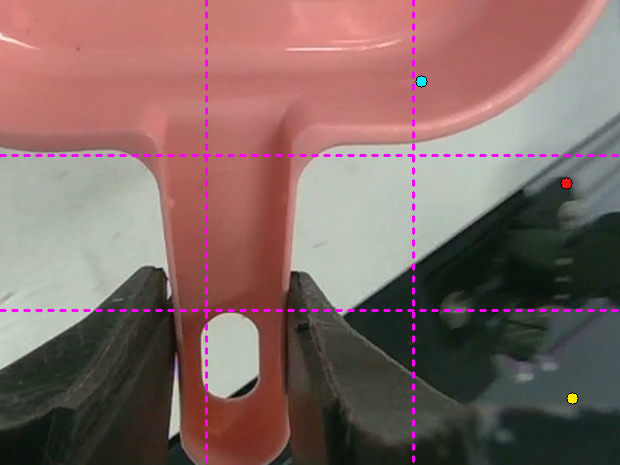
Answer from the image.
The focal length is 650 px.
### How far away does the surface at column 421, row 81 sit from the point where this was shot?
I'd estimate 13.6 centimeters.

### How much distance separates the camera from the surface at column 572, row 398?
The depth is 65.2 centimeters.

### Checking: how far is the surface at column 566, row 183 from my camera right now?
Depth: 60.2 centimeters.

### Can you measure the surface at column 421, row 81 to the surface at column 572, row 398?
Close to 59.6 centimeters.

